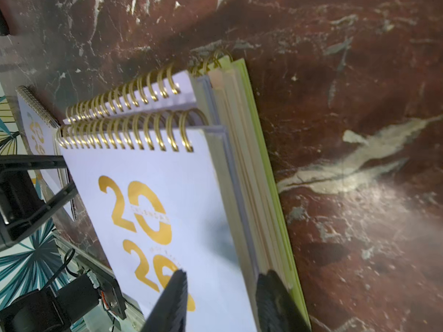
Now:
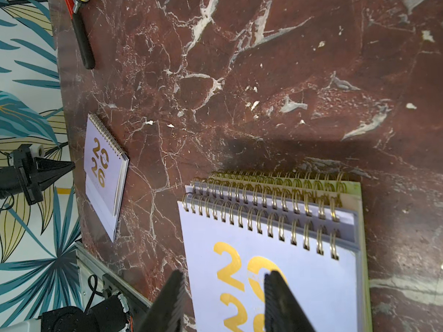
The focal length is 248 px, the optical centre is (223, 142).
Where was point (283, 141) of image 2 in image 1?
[167, 40]
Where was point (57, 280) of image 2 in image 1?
[40, 271]
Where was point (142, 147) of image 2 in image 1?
[65, 107]
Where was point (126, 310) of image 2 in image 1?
[96, 285]
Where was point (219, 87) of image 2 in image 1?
out of view
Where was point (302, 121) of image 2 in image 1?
[177, 3]
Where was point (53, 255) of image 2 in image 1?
[30, 247]
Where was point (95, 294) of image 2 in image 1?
[73, 277]
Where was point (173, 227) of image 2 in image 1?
hidden
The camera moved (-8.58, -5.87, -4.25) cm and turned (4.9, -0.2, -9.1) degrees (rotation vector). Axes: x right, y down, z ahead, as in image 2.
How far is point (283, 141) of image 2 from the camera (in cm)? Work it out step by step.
Match in image 1: (167, 40)
Lens distortion: small, but non-square pixels can throw off triangulation
Depth: about 22.9 cm
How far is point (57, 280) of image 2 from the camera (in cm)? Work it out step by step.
Match in image 1: (40, 271)
Lens distortion: small, but non-square pixels can throw off triangulation
Depth: about 69.9 cm
